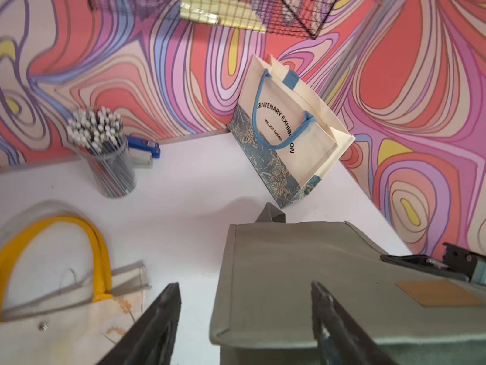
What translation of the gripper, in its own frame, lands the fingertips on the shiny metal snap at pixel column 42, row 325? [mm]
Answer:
319 mm left; 252 mm down; 128 mm forward.
